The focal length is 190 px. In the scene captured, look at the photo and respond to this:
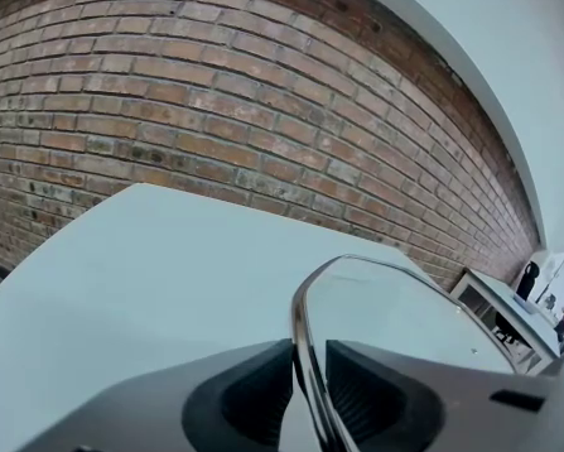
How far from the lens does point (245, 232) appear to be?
36.4 cm

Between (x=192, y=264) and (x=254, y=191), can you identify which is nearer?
(x=192, y=264)

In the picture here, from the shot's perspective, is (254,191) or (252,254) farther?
(254,191)

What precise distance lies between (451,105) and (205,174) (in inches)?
36.04

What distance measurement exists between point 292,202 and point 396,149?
0.411 meters

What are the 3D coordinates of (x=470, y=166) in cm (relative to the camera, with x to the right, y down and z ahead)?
(85.0, -30.9, 62.8)

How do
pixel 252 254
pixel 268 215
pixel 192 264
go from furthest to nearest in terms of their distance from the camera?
pixel 268 215 → pixel 252 254 → pixel 192 264

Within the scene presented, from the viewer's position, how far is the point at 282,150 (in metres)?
0.544

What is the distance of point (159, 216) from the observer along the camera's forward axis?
315 millimetres

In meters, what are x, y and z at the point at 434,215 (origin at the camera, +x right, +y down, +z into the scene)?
(0.693, -0.066, 0.716)

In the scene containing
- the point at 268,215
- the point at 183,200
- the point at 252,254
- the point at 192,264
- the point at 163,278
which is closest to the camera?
the point at 163,278

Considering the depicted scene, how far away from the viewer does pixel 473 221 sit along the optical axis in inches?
30.60

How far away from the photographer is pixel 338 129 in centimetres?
53.4

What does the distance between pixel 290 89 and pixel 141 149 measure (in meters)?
0.450

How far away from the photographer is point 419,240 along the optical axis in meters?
0.768

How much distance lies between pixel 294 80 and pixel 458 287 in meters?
1.564

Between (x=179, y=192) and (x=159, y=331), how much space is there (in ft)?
1.206

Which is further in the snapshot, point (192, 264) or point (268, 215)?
point (268, 215)

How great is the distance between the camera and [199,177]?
1.797ft

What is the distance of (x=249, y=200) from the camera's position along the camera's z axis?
59.3 centimetres

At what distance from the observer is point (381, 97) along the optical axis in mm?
501

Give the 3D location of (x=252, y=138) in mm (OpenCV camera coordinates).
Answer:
(-84, -246, 522)

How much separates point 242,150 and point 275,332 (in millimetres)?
488
